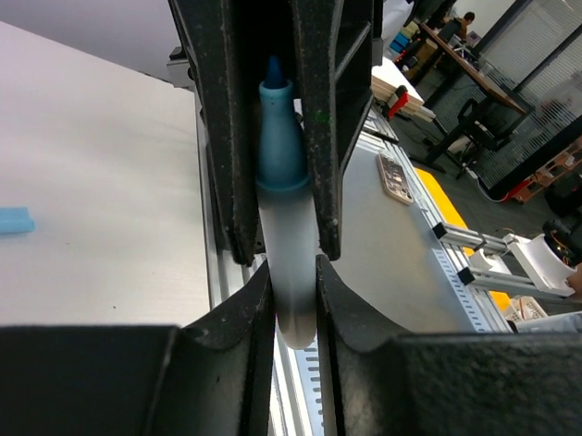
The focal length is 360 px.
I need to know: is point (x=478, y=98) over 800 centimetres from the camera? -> no
